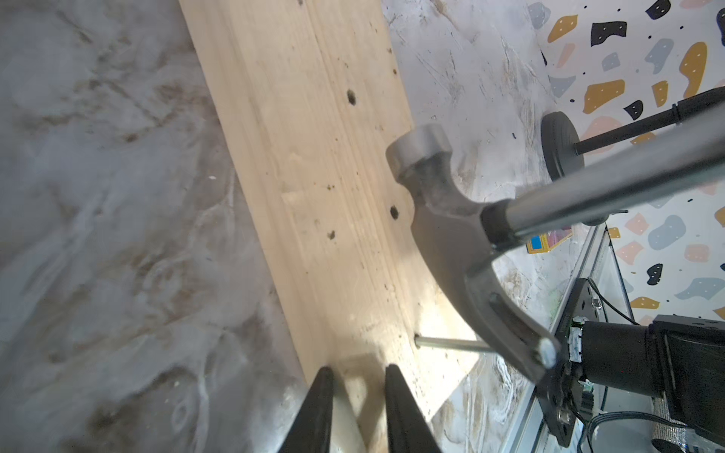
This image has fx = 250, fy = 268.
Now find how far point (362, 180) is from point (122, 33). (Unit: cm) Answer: 10.4 cm
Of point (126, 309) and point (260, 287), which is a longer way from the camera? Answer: point (260, 287)
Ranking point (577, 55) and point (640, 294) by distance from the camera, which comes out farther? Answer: point (640, 294)
